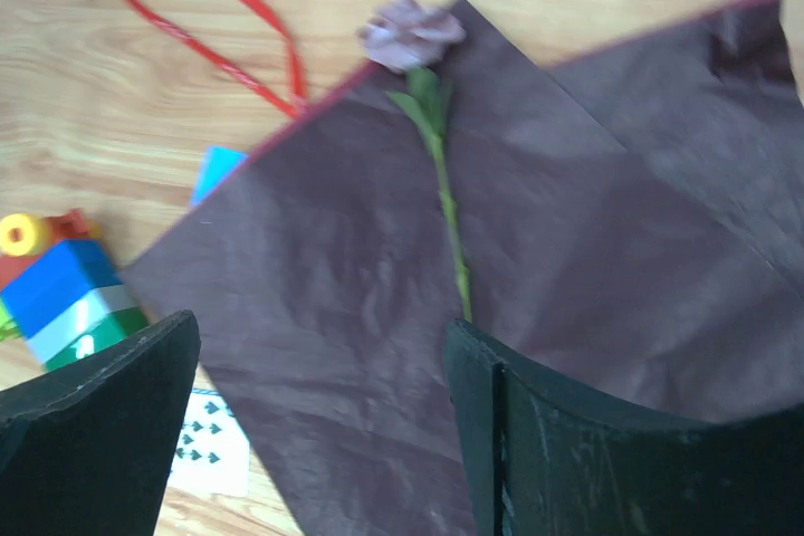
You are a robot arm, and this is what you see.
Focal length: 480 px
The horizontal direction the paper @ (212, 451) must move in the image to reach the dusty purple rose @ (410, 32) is right.
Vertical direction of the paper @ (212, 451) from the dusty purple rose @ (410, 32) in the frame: down
